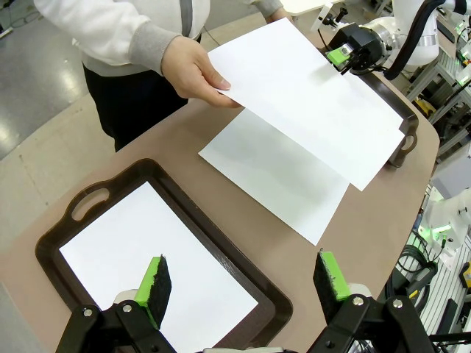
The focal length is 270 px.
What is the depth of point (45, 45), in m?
1.71
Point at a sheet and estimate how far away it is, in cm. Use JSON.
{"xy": [280, 77], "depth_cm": 40.2}
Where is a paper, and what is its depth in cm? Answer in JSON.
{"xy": [293, 184], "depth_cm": 54.3}
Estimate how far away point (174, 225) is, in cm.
45.6
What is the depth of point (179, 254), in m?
0.44
